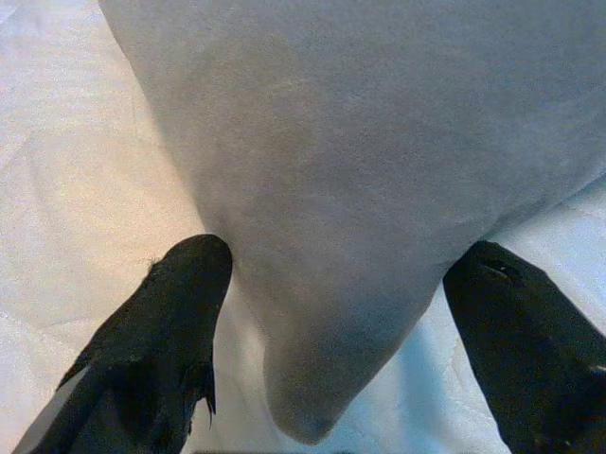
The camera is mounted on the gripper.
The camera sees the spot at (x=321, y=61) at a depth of 0.07 metres.
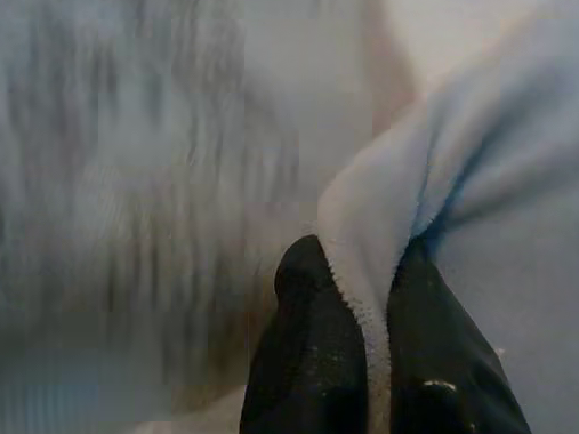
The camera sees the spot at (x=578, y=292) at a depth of 0.09 metres.
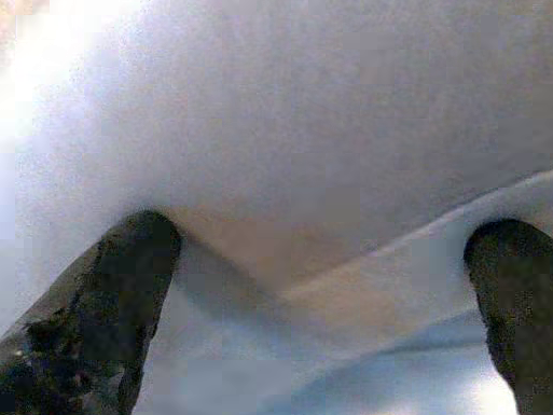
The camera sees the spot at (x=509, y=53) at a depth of 0.07 metres.
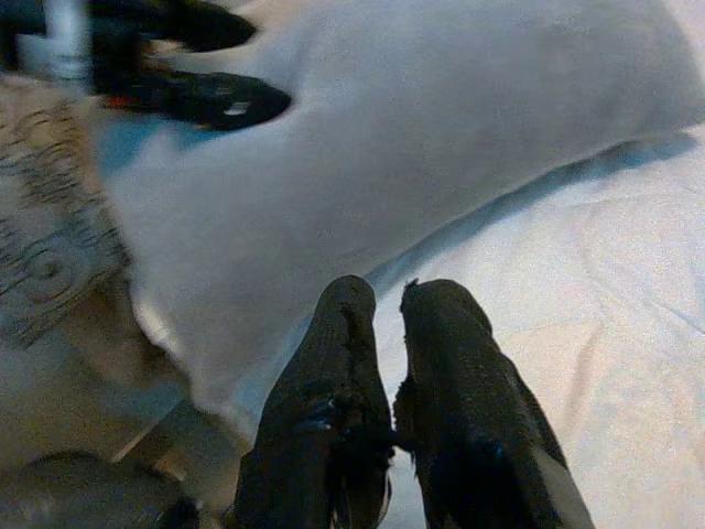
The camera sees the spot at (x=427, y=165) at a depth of 0.26 metres.
